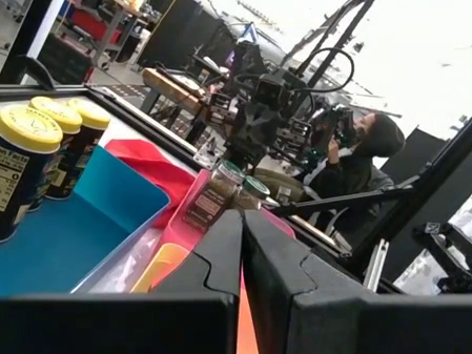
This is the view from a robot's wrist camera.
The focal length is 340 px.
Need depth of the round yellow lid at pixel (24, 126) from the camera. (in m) approximately 0.257 m
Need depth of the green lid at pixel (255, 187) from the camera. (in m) approximately 0.502 m
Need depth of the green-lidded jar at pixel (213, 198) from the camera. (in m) approximately 0.512 m
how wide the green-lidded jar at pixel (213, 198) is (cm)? approximately 4.7 cm
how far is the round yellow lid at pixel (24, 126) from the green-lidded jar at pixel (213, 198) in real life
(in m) approximately 0.303 m
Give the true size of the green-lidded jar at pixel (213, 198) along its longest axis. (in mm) approximately 112 mm
